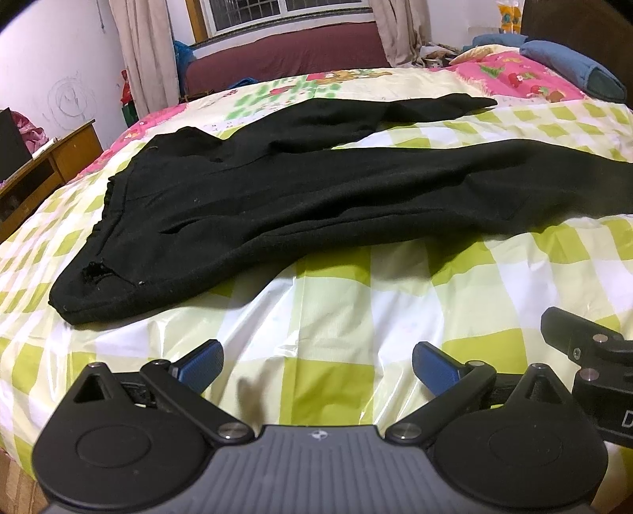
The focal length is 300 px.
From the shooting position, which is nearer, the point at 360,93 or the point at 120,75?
the point at 360,93

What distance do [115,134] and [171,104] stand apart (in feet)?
1.805

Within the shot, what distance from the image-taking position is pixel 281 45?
64.76 inches

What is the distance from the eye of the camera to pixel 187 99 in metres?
1.762

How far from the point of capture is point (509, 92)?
55.9 centimetres

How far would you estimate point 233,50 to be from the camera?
1.678m

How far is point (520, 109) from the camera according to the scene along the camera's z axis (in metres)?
0.486

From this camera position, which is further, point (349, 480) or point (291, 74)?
point (291, 74)

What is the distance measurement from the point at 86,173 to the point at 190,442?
1.009 m

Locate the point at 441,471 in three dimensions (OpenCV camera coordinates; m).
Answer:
(0.025, 0.039, 0.045)

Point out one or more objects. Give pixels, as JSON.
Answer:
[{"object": "bed", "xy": [325, 324]}, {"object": "black pants", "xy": [301, 198]}]

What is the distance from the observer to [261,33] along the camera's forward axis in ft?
5.453

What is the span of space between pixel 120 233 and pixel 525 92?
97.1 cm

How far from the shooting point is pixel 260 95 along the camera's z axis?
2.692ft

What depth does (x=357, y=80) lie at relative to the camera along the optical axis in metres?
0.764

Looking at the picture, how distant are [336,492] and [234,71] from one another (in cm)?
238.2

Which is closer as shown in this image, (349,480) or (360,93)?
(349,480)

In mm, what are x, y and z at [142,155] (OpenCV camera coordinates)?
(-314, -214, 428)
